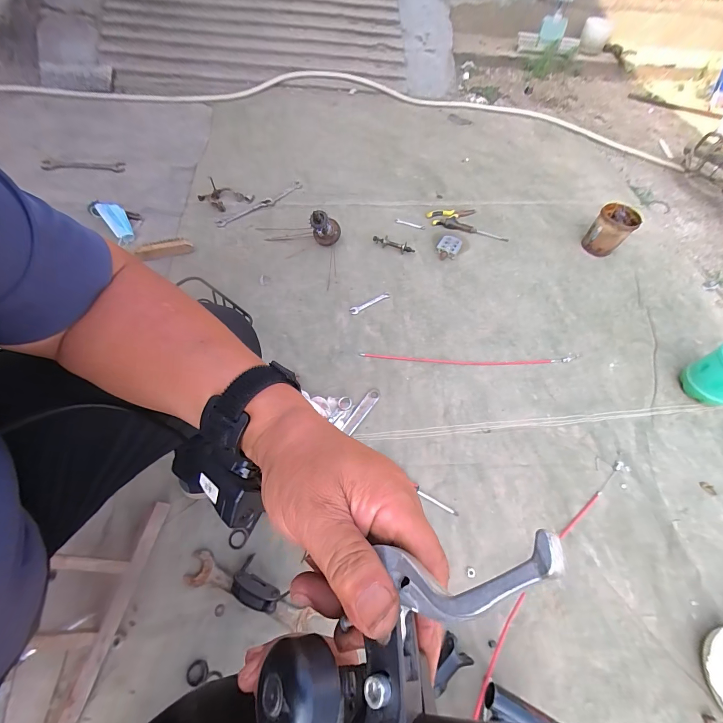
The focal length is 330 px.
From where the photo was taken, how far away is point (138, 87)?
154.8cm

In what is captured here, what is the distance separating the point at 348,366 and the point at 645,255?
42.24 inches

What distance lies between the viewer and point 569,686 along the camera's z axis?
0.568 m

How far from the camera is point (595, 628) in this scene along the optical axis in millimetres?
616

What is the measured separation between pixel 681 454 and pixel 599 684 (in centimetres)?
53.7

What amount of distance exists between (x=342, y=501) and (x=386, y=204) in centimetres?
121.5

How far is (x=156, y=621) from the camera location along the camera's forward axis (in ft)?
1.879

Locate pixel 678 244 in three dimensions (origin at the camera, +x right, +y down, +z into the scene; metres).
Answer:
(1.112, -0.411, 1.171)

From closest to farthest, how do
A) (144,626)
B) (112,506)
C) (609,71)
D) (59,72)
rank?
(144,626), (112,506), (59,72), (609,71)

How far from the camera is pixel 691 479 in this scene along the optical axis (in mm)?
768

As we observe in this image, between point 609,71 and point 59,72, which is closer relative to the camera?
point 59,72

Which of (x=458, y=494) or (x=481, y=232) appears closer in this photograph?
(x=458, y=494)

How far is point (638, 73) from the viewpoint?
5.348 ft

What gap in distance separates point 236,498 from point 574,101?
2127 mm

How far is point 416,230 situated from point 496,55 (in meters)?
1.179

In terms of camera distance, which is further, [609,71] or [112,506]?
[609,71]

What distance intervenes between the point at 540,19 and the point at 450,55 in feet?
2.015

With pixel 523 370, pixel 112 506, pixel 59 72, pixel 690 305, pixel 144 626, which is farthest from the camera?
pixel 59 72

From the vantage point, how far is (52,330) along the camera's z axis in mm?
234

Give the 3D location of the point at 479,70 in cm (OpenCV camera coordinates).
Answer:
(54.5, -134.3, 154.1)

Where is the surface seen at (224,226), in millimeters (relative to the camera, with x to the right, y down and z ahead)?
(-459, -454, 1121)

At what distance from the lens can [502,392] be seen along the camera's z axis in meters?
0.854

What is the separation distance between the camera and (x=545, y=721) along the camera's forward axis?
0.466m
